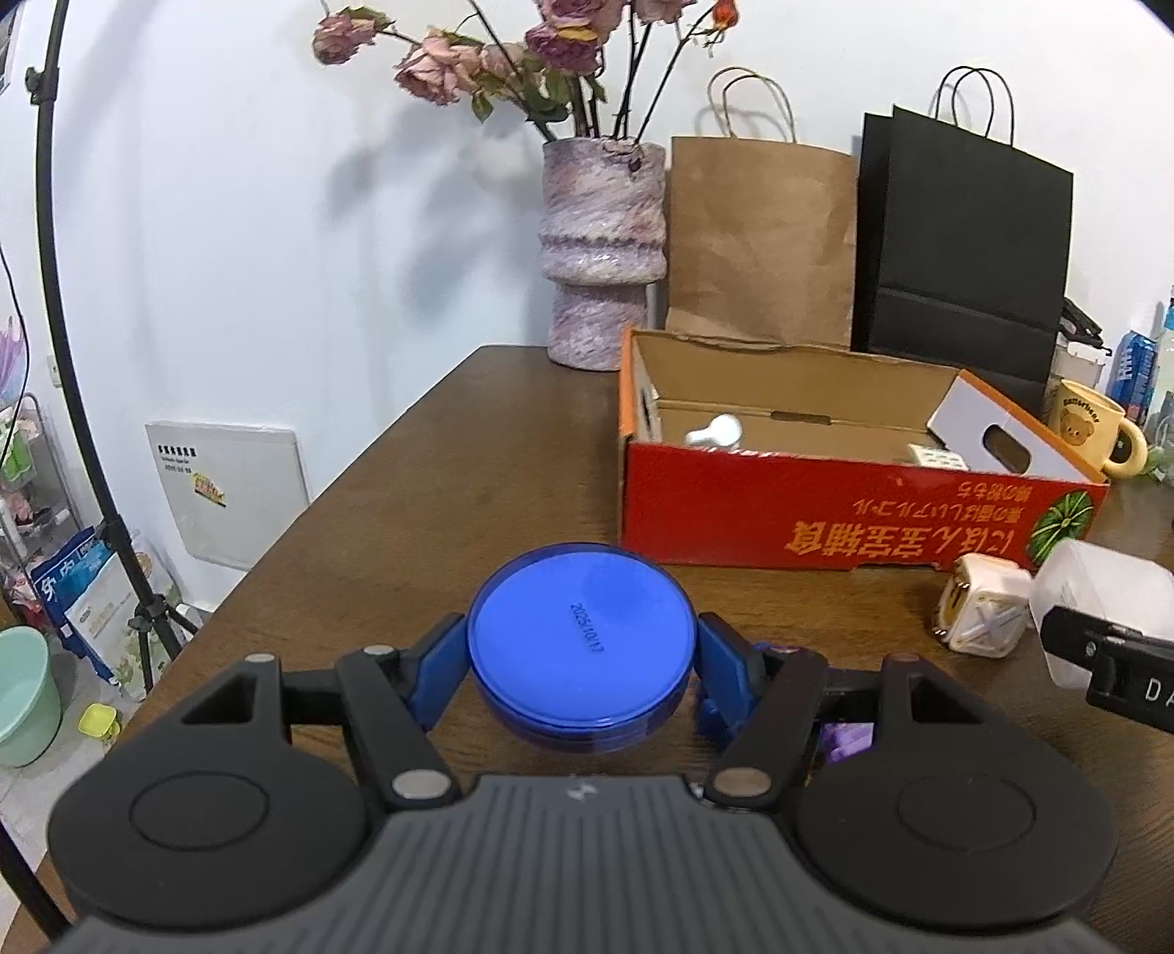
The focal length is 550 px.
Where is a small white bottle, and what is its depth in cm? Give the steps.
Pixel: (715, 432)
Endpoints: (694, 430), (742, 433)
Apparent span = sqrt((742 - 694)^2 + (433 - 430)^2) = 48 px
Actual span ≈ 2.2 cm
Distance from the camera = focal length * actual span / apparent span = 550 * 2.2 / 48 = 25.2 cm
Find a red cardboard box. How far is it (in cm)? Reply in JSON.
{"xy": [844, 514], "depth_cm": 25.4}
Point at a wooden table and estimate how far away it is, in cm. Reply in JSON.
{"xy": [440, 500], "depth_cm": 33.2}
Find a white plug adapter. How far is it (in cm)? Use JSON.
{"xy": [979, 613], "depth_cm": 20.4}
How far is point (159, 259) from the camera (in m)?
0.665
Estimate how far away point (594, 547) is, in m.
0.165
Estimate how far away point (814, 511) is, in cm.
25.4
